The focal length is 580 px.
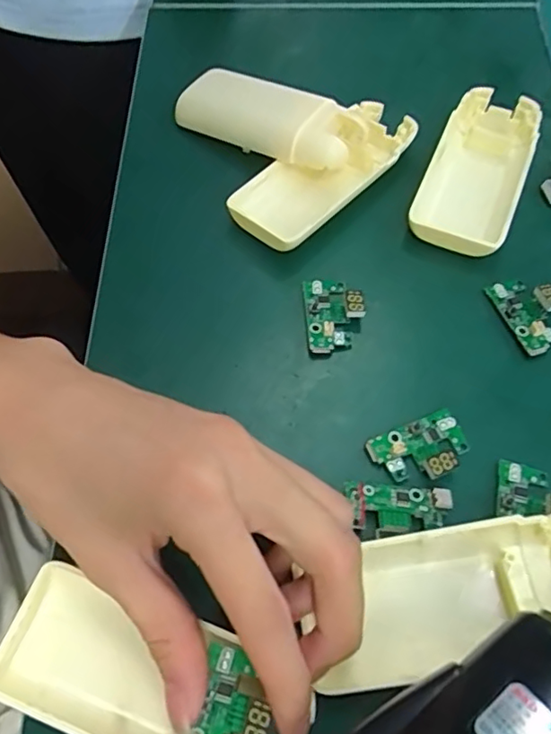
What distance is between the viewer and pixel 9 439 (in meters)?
0.191

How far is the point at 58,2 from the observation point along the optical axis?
1.196 ft

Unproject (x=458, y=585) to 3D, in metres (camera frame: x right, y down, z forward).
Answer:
(0.064, 0.078, 0.206)

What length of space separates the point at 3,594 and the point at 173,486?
0.207m

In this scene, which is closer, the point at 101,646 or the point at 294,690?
the point at 294,690

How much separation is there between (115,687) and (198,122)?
27.2 cm

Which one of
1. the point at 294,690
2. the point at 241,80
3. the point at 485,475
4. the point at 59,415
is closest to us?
the point at 294,690

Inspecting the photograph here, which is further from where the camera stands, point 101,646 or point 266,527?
point 101,646

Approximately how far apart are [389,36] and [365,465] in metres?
0.293

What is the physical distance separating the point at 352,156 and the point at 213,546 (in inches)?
8.63

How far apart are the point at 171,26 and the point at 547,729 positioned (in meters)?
0.419

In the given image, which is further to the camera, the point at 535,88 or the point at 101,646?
the point at 535,88

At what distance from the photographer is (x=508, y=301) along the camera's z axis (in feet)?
0.893

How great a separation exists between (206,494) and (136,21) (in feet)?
1.242

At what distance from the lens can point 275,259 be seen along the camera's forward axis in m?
0.290

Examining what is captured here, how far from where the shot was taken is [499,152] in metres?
0.315

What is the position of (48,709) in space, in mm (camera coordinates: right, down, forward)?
(-74, 112, 185)

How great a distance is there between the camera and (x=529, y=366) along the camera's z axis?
0.859 ft

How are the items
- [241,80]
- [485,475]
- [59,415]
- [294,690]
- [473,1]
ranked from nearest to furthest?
[294,690] < [59,415] < [485,475] < [241,80] < [473,1]

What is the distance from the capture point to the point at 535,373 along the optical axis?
0.262 meters

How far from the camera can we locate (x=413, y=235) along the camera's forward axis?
28.8 centimetres

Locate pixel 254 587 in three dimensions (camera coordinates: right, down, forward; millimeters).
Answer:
(-6, 63, 164)

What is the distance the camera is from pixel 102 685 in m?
0.194
